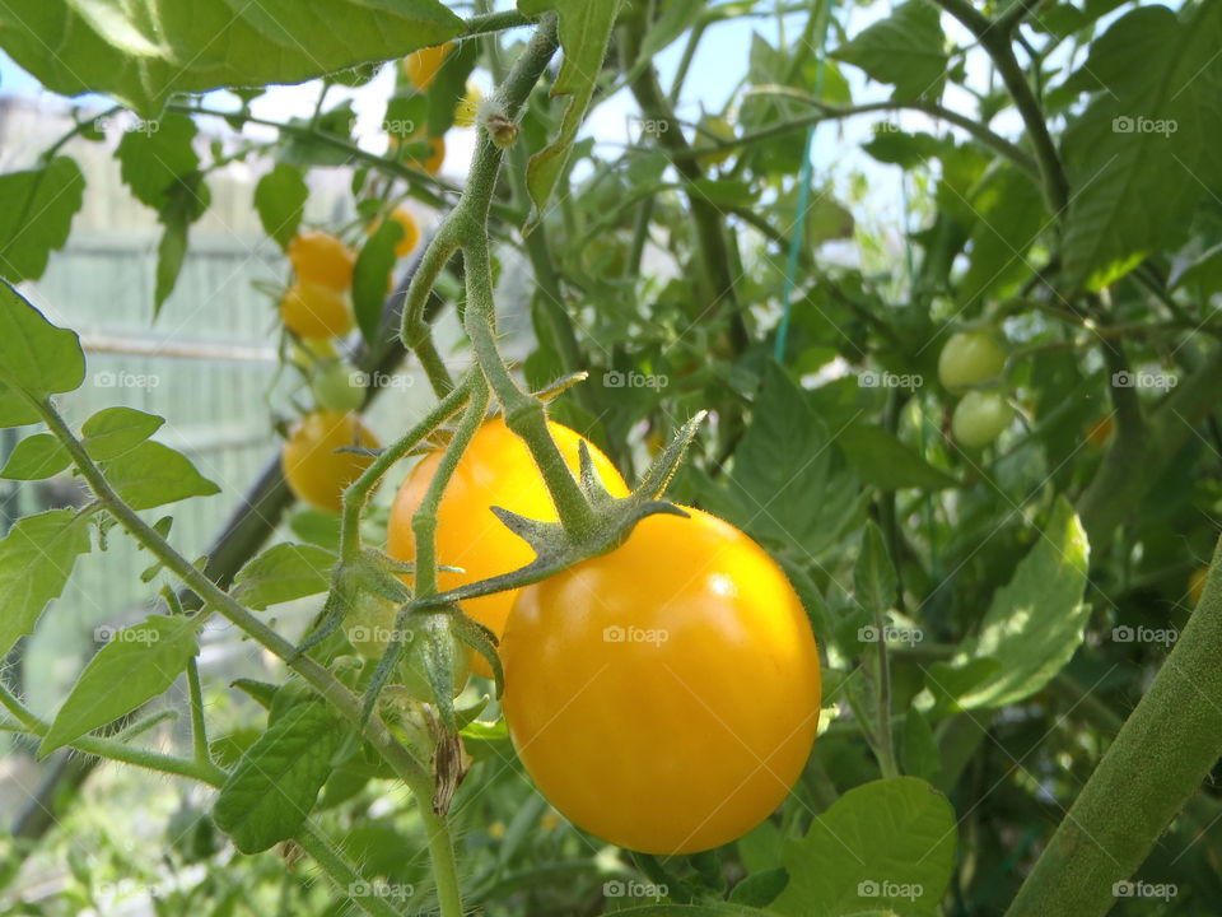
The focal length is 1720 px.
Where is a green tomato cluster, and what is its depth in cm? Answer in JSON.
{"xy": [975, 386], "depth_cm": 48.0}
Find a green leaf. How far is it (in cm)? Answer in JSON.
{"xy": [1035, 614], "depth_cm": 37.1}
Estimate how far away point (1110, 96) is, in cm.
42.4
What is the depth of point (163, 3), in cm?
24.3
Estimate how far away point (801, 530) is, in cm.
38.5
